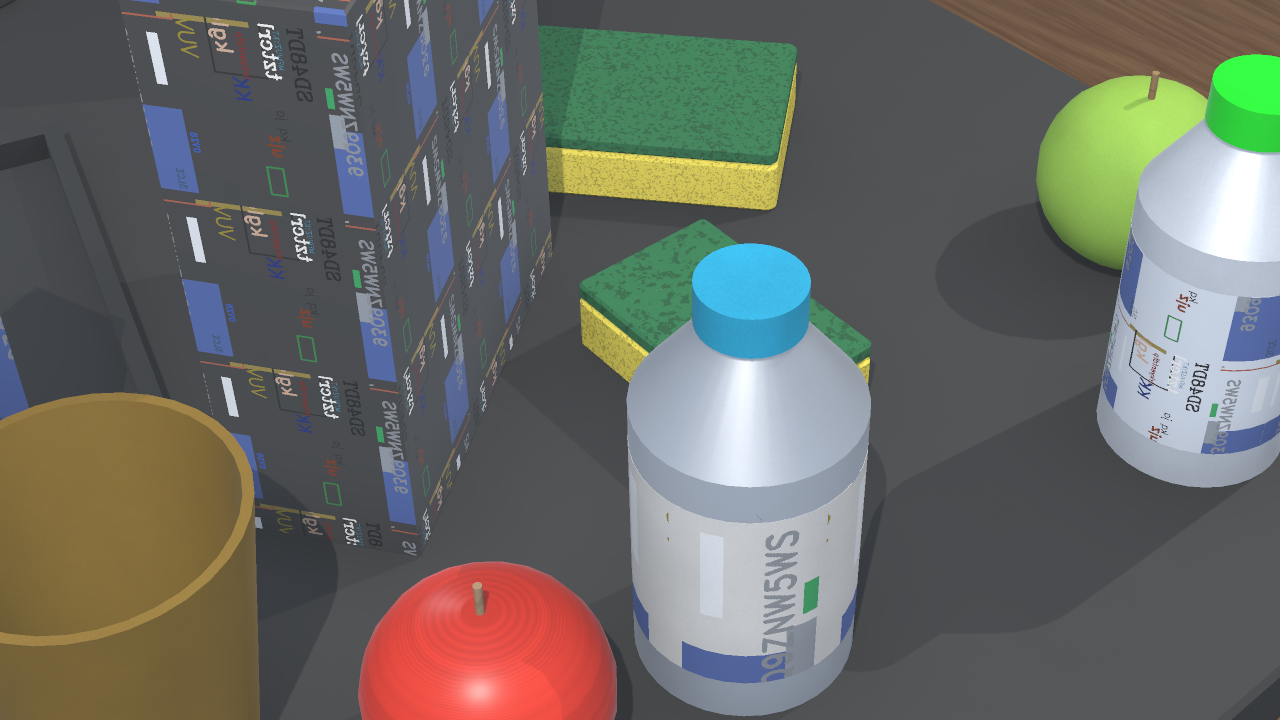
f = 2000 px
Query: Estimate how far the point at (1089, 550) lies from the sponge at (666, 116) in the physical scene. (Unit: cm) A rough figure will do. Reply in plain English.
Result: roughly 23 cm
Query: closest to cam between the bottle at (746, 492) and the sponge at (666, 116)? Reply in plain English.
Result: The bottle is nearer the lens.
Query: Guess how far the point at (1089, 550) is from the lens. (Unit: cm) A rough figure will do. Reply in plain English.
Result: Somewhere near 62 cm.
